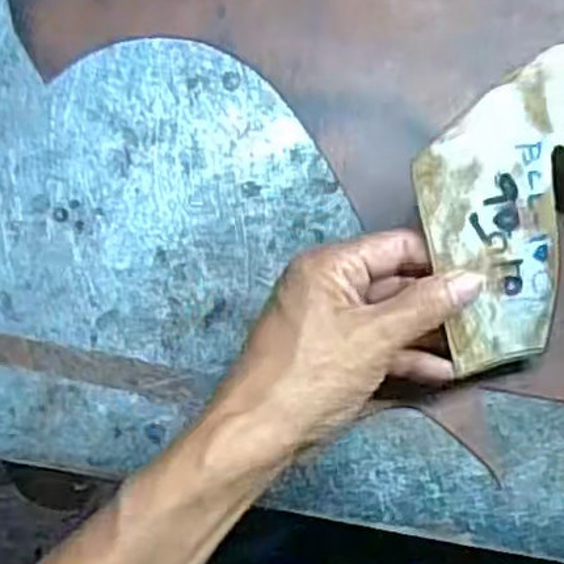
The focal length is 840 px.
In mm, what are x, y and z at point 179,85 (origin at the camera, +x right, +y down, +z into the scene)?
(-53, -102, 449)

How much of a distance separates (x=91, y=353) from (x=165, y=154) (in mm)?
110

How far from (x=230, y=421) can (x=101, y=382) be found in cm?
12.9

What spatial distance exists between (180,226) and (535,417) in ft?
0.696

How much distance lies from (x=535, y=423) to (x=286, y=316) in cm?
16.8

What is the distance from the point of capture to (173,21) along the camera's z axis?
1.468 ft

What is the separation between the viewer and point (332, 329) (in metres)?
0.342

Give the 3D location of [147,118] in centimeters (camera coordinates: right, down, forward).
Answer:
(-6.9, -8.5, 44.8)

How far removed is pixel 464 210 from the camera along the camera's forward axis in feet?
1.206

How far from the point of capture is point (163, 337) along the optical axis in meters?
0.437

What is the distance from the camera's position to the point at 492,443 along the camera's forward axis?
43.0cm

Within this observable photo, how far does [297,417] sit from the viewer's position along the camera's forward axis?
1.095ft

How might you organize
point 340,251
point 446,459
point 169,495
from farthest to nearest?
point 446,459 → point 340,251 → point 169,495

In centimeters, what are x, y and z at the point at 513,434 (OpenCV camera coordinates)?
(12.2, 8.0, 43.1)

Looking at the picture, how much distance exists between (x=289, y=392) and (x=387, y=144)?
6.69 inches

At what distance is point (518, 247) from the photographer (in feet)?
1.264

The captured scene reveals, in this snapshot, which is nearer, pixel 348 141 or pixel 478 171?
pixel 478 171

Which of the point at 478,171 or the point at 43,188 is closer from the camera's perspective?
the point at 478,171

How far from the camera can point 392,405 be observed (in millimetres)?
432

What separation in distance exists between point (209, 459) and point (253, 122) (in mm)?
198

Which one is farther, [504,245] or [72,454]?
[72,454]

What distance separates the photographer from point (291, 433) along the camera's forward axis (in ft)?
1.100

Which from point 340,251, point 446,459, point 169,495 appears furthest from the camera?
point 446,459
